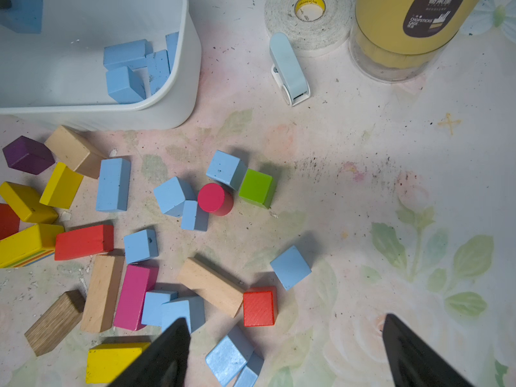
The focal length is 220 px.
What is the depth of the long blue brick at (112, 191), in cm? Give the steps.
Actual size ≈ 6.3 cm
Opposite edges: (111, 212), (116, 158)
Size in the image = sqrt((116 - 111)^2 + (212 - 158)^2) = 54 px
Depth = focal length * actual size / size in the image = 220 * 6.3 / 54 = 25.7 cm
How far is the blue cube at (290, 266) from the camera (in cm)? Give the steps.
Actual size ≈ 3.0 cm
Opposite edges: (277, 276), (303, 258)
Size in the image = sqrt((303 - 277)^2 + (276 - 258)^2) = 32 px
Depth = focal length * actual size / size in the image = 220 * 3.0 / 32 = 20.6 cm
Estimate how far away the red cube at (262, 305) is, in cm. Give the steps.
Actual size ≈ 3.2 cm
Opposite edges: (243, 307), (277, 305)
Size in the image = sqrt((277 - 243)^2 + (307 - 305)^2) = 34 px
Depth = focal length * actual size / size in the image = 220 * 3.2 / 34 = 20.7 cm
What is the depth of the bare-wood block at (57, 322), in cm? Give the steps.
Actual size ≈ 3.4 cm
Opposite edges: (45, 311), (68, 333)
Size in the image = sqrt((68 - 45)^2 + (333 - 311)^2) = 32 px
Depth = focal length * actual size / size in the image = 220 * 3.4 / 32 = 23.4 cm
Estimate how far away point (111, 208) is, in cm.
25.9
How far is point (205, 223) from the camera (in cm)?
25.3
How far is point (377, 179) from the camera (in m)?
0.251
